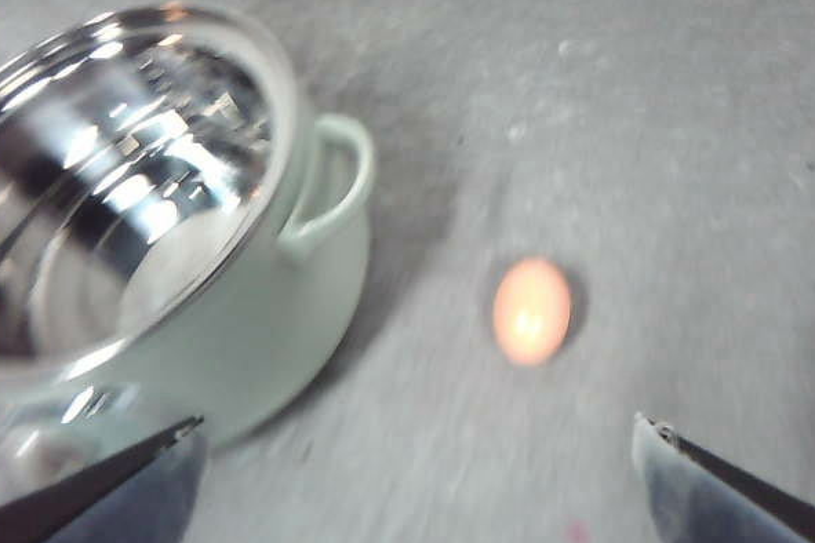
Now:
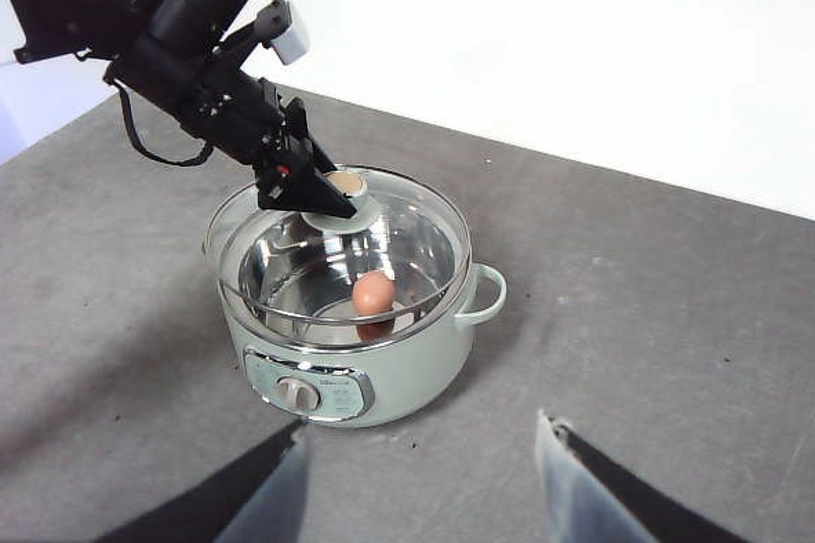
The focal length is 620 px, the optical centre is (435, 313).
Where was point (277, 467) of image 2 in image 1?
on the gripper
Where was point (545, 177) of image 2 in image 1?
out of view
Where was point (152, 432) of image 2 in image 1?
out of view
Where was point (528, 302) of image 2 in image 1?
[462, 152]
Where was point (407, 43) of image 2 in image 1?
out of view
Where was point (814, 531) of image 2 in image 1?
out of view
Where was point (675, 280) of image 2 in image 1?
[698, 45]
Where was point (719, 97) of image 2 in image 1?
out of view
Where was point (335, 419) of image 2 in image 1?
hidden
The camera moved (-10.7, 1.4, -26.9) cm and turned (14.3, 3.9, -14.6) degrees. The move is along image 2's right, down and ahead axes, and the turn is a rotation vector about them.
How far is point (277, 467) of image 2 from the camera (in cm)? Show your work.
In image 1: it moves with the camera, so can't triangulate
Depth by eye ≈ 10.2 cm
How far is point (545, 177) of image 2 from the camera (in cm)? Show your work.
In image 1: out of view, so can't triangulate
Depth by eye ≈ 87.1 cm
